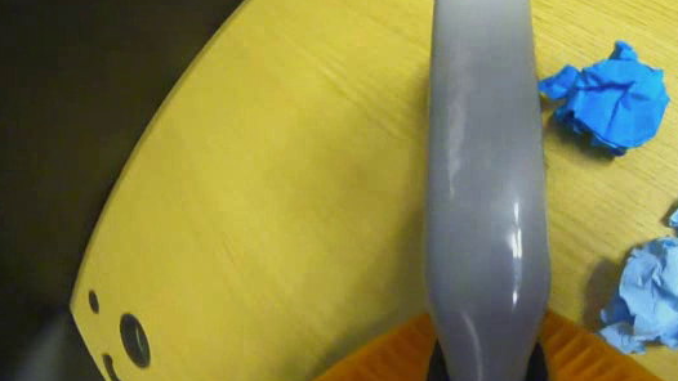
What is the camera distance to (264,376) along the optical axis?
0.684ft

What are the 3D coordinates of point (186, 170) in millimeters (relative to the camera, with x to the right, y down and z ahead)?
(-112, -11, 285)

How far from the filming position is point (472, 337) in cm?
9.5

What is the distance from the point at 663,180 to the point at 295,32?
0.769 feet

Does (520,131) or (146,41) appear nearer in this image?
(520,131)

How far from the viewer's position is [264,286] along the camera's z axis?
0.714 ft

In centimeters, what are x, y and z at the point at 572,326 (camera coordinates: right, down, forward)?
(7.0, 5.4, 11.2)

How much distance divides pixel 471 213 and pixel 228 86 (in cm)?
23.1

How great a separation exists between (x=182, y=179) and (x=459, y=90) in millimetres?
234

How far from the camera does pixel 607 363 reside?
89 mm

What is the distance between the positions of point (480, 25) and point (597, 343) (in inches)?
4.64

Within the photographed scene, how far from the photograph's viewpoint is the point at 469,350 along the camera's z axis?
0.096m

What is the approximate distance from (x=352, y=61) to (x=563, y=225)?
14.9 cm

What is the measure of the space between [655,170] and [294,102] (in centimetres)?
19.1

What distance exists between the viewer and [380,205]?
187mm

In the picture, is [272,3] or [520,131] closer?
[520,131]

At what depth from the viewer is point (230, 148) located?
26.0 centimetres

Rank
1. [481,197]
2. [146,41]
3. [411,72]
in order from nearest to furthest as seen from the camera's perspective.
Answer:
1. [481,197]
2. [411,72]
3. [146,41]

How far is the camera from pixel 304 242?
0.681ft

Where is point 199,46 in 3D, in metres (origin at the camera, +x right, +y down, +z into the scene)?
(-0.123, -0.122, 0.310)

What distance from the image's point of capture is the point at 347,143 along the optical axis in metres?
0.206

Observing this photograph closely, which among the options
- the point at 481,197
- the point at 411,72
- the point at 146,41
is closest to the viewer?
the point at 481,197

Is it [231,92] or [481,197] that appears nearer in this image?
[481,197]
